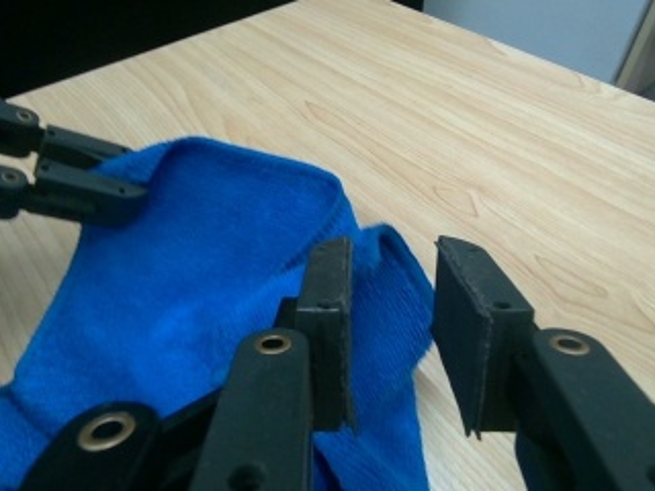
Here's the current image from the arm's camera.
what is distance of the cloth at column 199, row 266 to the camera 7.9 inches.
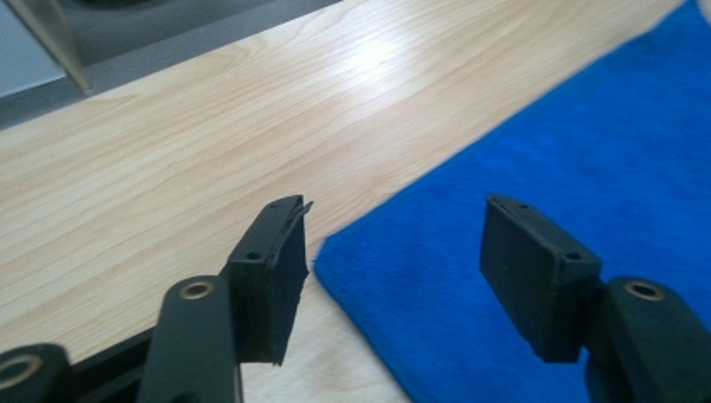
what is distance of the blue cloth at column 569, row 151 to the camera 7.9 inches.
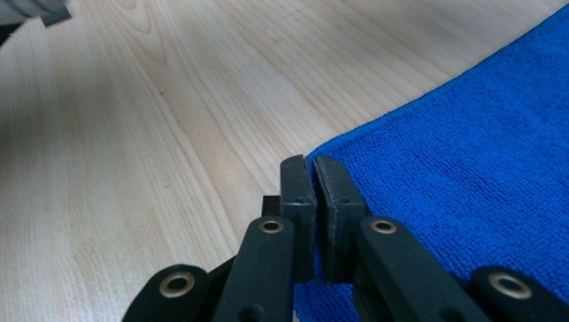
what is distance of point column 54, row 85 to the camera 7.5 inches.
